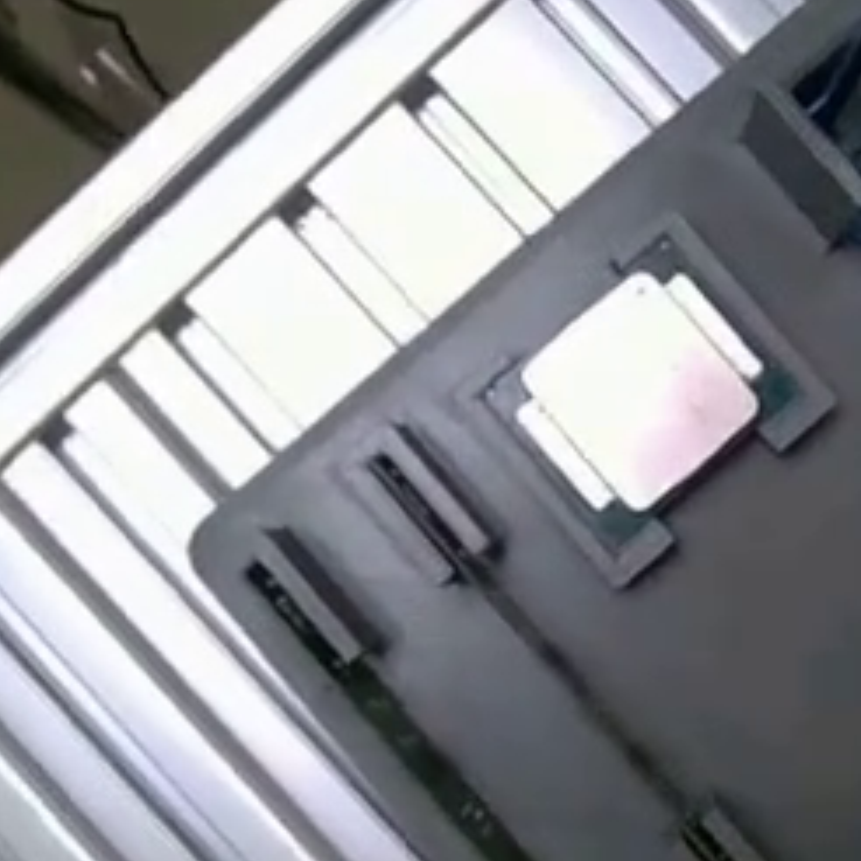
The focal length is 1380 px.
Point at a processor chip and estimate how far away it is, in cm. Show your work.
Position in the image: (638, 390)
Opposite edges: (556, 466), (725, 319)
Size in pixels = √((725 - 556)² + (466 - 319)²) = 224 px
Real size ≈ 4.9 cm
Distance from the camera = focal length × real size / size in pixels = 1380 × 4.9 / 224 = 30.2 cm
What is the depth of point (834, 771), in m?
0.32
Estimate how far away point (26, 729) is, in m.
0.33
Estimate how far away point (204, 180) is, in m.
0.33
